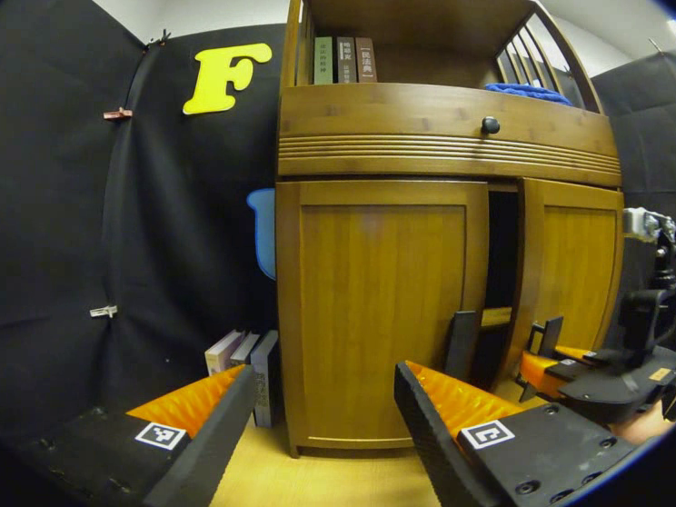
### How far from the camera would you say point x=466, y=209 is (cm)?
Its depth is about 35.6 cm.

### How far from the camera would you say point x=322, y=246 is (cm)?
Its depth is about 37.9 cm.

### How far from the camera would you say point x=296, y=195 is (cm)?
Its depth is about 36.7 cm.

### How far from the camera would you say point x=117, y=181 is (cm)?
Its depth is about 73.4 cm.

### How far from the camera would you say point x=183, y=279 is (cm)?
Its depth is about 82.7 cm.

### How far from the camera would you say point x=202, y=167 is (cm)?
Its depth is about 77.7 cm.

